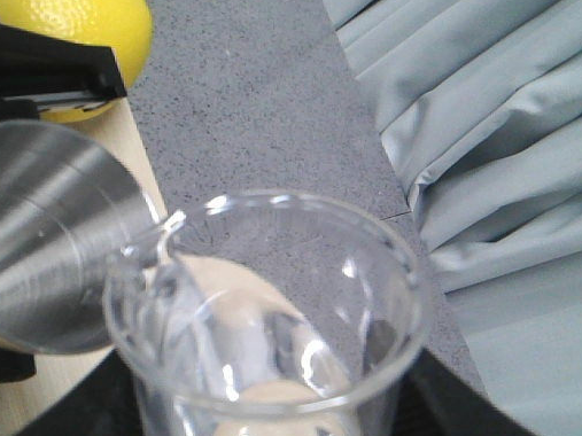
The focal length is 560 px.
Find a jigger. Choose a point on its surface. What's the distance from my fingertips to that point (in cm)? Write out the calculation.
Where the fingertips would meet: pixel (274, 362), depth ≈ 11.7 cm
Jigger: pixel (31, 202), depth ≈ 12.0 cm
Ahead = object depth - fingertip depth = 12.0 - 11.7 = 0.3 cm
Right of the fingertips ≈ -5.2 cm
Down from the fingertips ≈ -3.3 cm
Distance = sqrt(ahead^2 + right^2 + down^2) = sqrt(0.3^2 + (-5.2)^2 + (-3.3)^2) = 6.2 cm
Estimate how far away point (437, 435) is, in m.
0.077
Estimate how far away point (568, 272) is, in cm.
51.2
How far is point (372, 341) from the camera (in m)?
0.105
